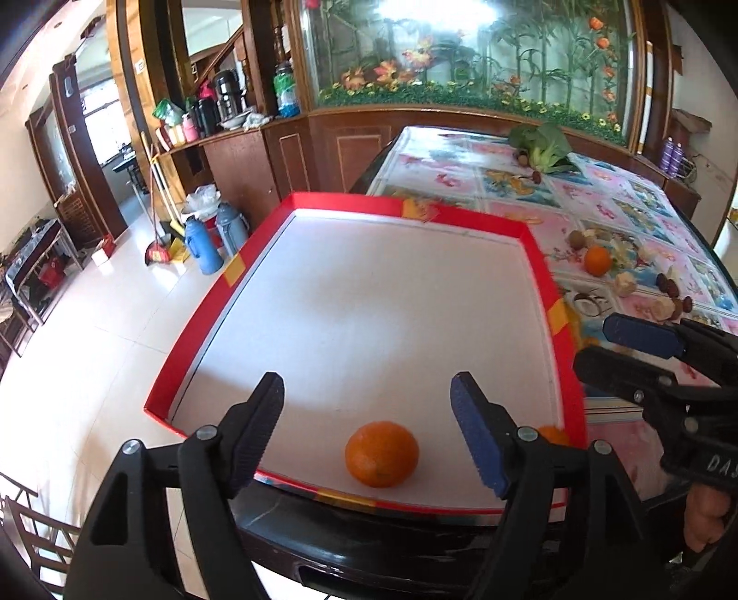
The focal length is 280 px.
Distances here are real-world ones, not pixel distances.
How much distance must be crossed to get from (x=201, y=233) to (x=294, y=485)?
1.596 meters

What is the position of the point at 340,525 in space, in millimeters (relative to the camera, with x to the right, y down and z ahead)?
(-13, 115, 115)

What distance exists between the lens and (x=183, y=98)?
1222 mm

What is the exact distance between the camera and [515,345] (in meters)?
0.186

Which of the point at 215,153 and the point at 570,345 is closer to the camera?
the point at 570,345

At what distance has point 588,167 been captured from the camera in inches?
18.11

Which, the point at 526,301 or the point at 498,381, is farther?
the point at 526,301

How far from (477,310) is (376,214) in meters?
0.150

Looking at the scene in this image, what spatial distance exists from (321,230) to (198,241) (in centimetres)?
141.5

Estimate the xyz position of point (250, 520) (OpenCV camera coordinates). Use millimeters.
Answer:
(-66, 124, 117)

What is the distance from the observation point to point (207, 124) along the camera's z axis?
3.701 ft

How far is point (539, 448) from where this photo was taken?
62 millimetres

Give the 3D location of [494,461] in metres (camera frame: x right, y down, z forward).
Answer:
(0.036, 0.045, 0.066)

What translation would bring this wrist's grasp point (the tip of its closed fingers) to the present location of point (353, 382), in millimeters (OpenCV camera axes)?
(-8, 14, 41)

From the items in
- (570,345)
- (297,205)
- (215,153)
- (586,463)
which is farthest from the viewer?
(215,153)

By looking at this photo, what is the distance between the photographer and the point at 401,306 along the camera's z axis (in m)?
0.214

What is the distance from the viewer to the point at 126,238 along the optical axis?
2.168m

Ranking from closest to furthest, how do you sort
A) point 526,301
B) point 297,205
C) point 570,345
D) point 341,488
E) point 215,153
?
point 341,488, point 570,345, point 526,301, point 297,205, point 215,153

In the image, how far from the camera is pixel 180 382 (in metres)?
0.160

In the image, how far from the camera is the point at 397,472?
114 millimetres

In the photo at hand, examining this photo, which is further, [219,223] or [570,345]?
[219,223]

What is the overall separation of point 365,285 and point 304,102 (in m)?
1.389

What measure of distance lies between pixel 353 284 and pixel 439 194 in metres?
0.216

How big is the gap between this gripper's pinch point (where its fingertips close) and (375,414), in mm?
40

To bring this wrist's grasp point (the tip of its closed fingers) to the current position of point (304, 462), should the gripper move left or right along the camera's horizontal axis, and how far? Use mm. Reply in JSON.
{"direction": "left", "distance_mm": 34}

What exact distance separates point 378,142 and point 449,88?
0.462 meters

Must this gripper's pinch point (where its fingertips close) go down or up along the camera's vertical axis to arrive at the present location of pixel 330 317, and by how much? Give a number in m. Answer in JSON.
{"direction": "up", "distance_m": 0.025}
